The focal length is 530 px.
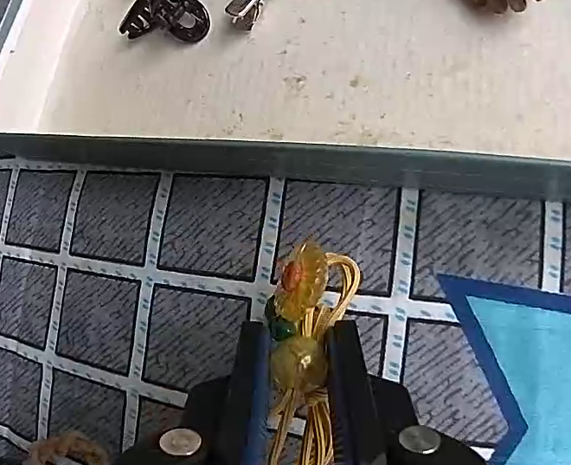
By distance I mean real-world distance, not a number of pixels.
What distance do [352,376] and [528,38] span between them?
0.117 m

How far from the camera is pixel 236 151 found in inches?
5.61

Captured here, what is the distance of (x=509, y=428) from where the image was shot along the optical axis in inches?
5.13

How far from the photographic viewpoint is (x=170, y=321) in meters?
0.175

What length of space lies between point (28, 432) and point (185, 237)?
107 millimetres

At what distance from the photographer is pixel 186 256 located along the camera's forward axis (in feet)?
0.584

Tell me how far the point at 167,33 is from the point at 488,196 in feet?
0.449

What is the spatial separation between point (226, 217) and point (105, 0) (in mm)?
128

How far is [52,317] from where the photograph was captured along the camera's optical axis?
7.69 inches

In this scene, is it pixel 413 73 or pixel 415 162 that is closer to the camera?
pixel 415 162

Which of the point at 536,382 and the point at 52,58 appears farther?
the point at 52,58

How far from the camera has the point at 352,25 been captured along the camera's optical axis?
0.551 feet

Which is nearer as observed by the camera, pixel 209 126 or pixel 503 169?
pixel 503 169

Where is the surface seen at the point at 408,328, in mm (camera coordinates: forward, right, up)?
(147, 35, -27)

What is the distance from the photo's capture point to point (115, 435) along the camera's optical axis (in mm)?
174

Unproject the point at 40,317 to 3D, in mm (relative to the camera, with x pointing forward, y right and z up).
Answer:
(197, -99, -35)

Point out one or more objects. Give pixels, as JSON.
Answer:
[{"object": "shallow box tray", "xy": [394, 170]}]

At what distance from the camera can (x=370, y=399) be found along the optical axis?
0.296 feet
